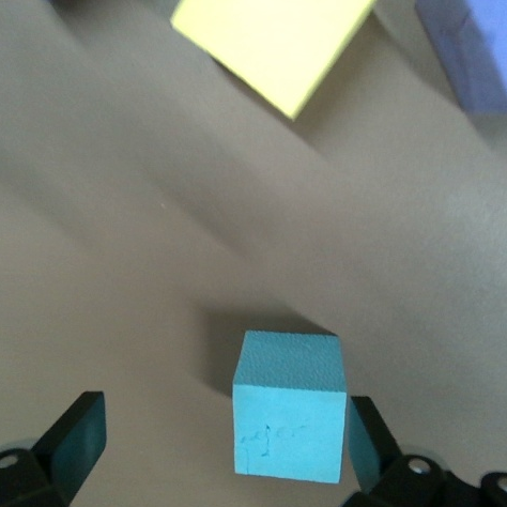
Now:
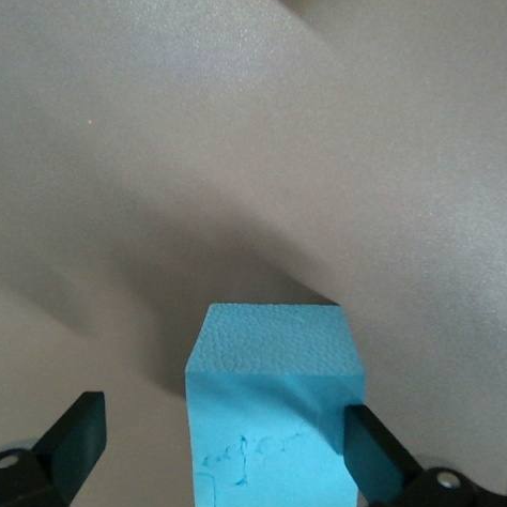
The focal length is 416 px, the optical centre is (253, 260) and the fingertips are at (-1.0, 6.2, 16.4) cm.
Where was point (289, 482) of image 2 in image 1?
[297, 456]
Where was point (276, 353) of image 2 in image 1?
[290, 373]
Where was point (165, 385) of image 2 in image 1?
[216, 388]
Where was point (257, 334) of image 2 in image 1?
[278, 357]
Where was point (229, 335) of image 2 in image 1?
[260, 358]
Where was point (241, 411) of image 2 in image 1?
[267, 409]
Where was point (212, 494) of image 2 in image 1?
[246, 461]
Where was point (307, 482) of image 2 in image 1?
[308, 456]
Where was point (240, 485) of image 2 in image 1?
[264, 456]
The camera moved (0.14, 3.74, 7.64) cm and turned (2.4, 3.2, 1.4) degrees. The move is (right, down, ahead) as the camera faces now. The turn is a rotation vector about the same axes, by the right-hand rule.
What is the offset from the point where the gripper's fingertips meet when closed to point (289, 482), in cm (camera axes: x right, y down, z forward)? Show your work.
Same point in image 1: (297, 456)
Lens distortion: small, but the point shifts too little to triangulate reliably
Depth by eye ~ 14.5 cm
Right of the camera = (x - centre x) * depth / focal length = (289 - 253) * 14.5 / 416 = 1.3 cm
Down from the camera = (y - centre y) * depth / focal length = (482 - 260) * 14.5 / 416 = 7.7 cm
From the fingertips = (right, down, depth) - fingertips = (1.3, 7.7, 14.5) - (-1.0, 6.2, 16.4) = (2.3, 1.5, -1.9) cm
Would closing now pinch that exact spot? maybe
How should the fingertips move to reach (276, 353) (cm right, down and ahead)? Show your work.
Same point in image 1: (290, 373)
Lens distortion: small
Corrected for the turn = (290, 373) rotated by (-2.4, -3.2, -1.4) degrees = (270, 391)
Disparity in y = 391 - 353 = 38 px
Pixels from centre = 391 - 260 = 131 px
Depth = (focal length * move down - pixels from centre * move ahead) / disparity = (416 * 3.74 - 131 * 7.64) / 38 = (1555.84 - 1000.84) / 38 = 555 / 38 = 14.6 cm
Right of the camera = (x - centre x) * depth / focal length = (276 - 253) * 14.6 / 416 = 0.8 cm
Down from the camera = (y - centre y) * depth / focal length = (353 - 260) * 14.6 / 416 = 3.3 cm
From the fingertips = (right, down, depth) - fingertips = (0.8, 3.3, 14.6) - (-1.0, 6.2, 16.4) = (1.8, -2.9, -1.8) cm
Would closing now pinch that exact spot? no
